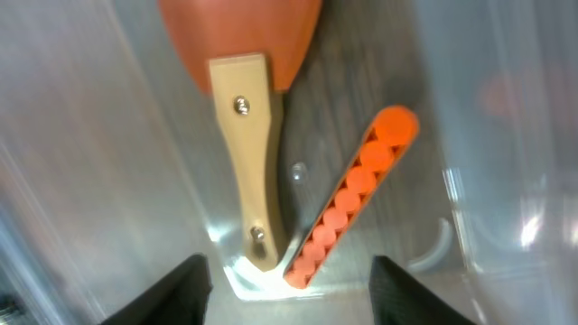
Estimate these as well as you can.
Left of the end effector or right of it, where's the orange strip at (352,195)? right
Report the distance the orange strip at (352,195) lies ahead of the fingertips along the gripper's heading. No need to be exact. 0.06 m
